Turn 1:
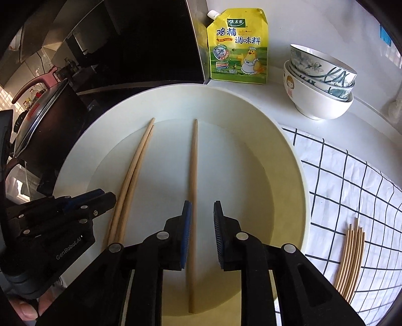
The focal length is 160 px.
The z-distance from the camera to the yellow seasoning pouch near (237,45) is 226 mm.
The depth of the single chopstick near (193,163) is 179 mm.
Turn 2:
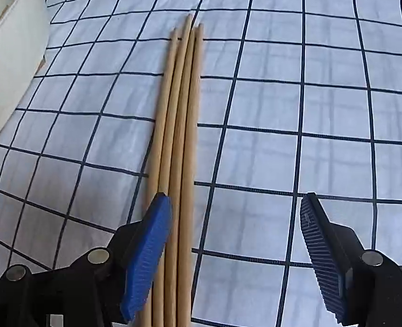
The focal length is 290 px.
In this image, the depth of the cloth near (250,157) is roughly 169 mm.
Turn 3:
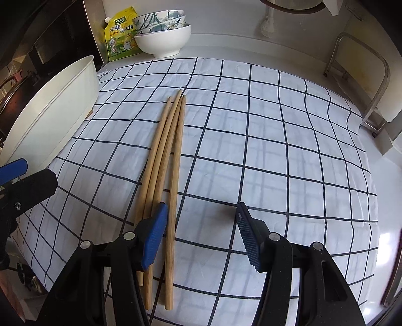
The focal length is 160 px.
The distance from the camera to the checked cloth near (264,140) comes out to 155 mm.
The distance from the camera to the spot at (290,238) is 108 mm.
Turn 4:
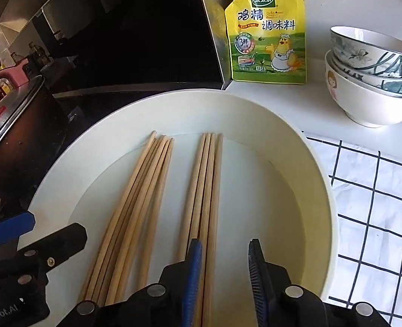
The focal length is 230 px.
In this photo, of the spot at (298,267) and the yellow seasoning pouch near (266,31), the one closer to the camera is the spot at (298,267).
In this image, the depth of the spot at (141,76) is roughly 430 mm.
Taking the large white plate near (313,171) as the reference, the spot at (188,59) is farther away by 206 mm.
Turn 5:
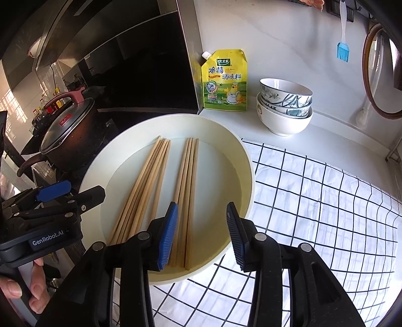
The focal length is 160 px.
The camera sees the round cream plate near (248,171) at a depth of 193 mm.
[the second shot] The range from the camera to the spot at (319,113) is 170 mm.
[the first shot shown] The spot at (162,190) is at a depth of 172 mm.
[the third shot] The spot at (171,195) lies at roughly 127 mm from the camera.
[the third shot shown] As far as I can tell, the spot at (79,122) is 171 mm from the camera.
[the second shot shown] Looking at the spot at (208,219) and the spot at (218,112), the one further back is the spot at (218,112).
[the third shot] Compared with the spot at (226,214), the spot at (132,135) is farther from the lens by 43 mm.
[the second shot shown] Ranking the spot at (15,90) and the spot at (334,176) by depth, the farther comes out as the spot at (15,90).
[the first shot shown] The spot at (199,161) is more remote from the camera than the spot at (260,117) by 46 mm.
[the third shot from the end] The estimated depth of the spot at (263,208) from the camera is 122 mm.
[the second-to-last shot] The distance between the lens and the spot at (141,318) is 59 mm.
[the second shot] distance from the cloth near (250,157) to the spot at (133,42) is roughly 147 mm
